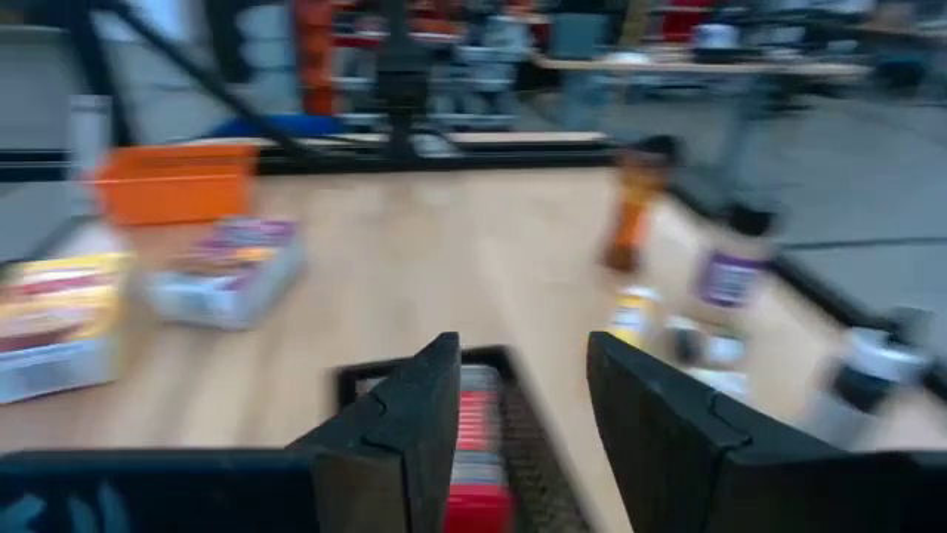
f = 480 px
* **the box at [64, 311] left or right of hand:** left
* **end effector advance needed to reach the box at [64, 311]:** 19.4 centimeters
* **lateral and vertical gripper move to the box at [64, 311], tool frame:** left by 29.0 centimeters; down by 8.4 centimeters
